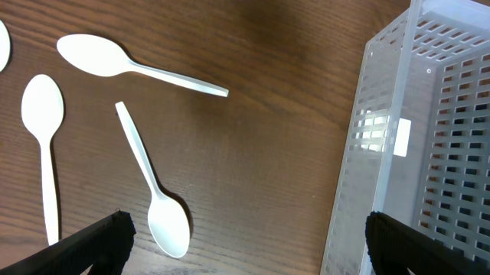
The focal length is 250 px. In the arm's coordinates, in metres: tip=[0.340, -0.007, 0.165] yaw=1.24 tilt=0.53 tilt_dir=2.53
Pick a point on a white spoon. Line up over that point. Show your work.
White spoon: at (41, 98)
Going straight down, the gripper lands at: (218, 177)
Error right in the image: about -0.178 m
Error up in the image: about 0.078 m
Image right, in the arm's axes = (cos(yaw), sin(yaw)) = (cos(1.24), sin(1.24)) = (0.325, 0.946)
Image up, in the arm's axes = (-sin(yaw), cos(yaw)) = (-0.946, 0.325)
Move = error right * image right + error up * image up = -0.178 * (0.325, 0.946) + 0.078 * (-0.946, 0.325) = (-0.132, -0.143) m
New position = tip + move = (0.340, -0.007) + (-0.132, -0.143) = (0.208, -0.150) m
Length of the move = sqrt((-0.132)^2 + (-0.143)^2) = 0.195 m
Lined up already (within 0.02 m)? 0.195 >= 0.02, so no
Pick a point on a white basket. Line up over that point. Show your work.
White basket: at (416, 178)
Going straight down, the gripper lands at: (218, 177)
Error right in the image: about 0.241 m
Error up in the image: about -0.002 m
Image right, in the arm's axes = (cos(yaw), sin(yaw)) = (cos(1.24), sin(1.24)) = (0.325, 0.946)
Image up, in the arm's axes = (-sin(yaw), cos(yaw)) = (-0.946, 0.325)
Move = error right * image right + error up * image up = 0.241 * (0.325, 0.946) + (-0.002) * (-0.946, 0.325) = (0.080, 0.227) m
New position = tip + move = (0.340, -0.007) + (0.080, 0.227) = (0.420, 0.220) m
Length of the move = sqrt(0.080^2 + 0.227^2) = 0.241 m
Lined up already (within 0.02 m)? 0.241 >= 0.02, so no
